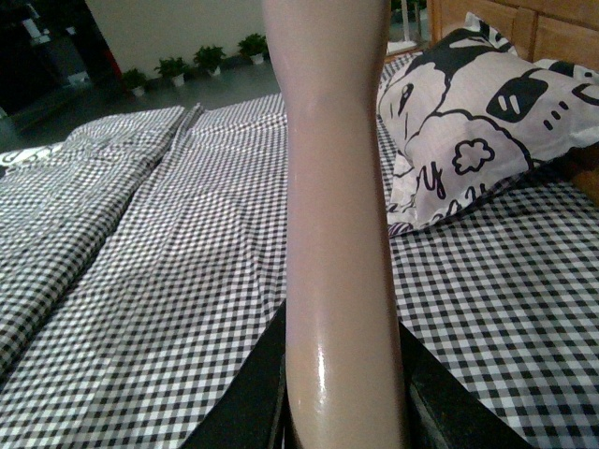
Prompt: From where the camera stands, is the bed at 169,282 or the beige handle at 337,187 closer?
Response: The beige handle

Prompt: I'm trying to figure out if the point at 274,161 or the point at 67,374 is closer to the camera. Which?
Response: The point at 67,374

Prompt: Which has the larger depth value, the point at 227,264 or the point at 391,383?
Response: The point at 227,264

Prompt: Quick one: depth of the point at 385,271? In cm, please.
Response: Approximately 8.1 centimetres

